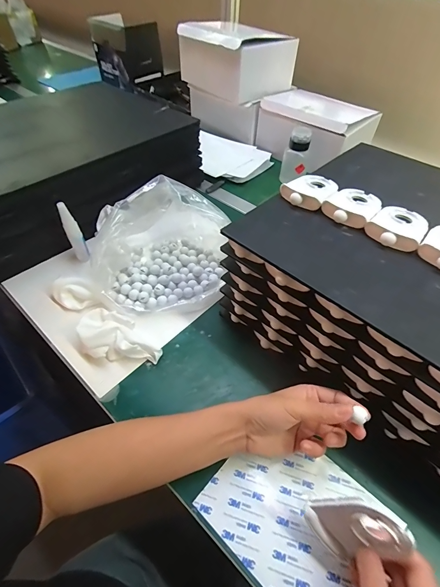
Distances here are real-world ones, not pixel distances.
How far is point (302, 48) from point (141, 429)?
160.1 centimetres

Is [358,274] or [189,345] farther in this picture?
[189,345]

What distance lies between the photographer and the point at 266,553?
0.29m

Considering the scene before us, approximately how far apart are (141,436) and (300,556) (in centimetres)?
19.1

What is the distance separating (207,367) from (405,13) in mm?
1533

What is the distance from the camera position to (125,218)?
1.462 feet

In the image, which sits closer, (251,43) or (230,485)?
(230,485)

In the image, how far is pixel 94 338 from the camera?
39.6cm

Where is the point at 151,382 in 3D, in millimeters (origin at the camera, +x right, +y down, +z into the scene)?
(-90, 117, 397)

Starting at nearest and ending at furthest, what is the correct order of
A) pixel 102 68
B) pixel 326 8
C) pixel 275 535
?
pixel 275 535 → pixel 102 68 → pixel 326 8

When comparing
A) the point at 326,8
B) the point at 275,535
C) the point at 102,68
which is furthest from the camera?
the point at 326,8

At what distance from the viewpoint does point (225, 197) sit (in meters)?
0.72

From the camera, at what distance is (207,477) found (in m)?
0.33

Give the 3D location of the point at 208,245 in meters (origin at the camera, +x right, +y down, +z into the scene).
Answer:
(-0.022, -0.089, 0.557)

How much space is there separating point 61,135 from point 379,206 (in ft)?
2.02

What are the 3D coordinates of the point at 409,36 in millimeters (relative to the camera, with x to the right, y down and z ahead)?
(734, -998, 1176)

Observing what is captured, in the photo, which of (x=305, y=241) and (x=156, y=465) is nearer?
(x=156, y=465)

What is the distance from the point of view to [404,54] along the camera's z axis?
1212 millimetres

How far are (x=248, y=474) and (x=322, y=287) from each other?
22.0 cm

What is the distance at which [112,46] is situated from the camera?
0.83 m

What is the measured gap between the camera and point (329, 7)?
3.900 ft

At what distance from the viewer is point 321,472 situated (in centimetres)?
33.9

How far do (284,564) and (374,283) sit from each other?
0.28m
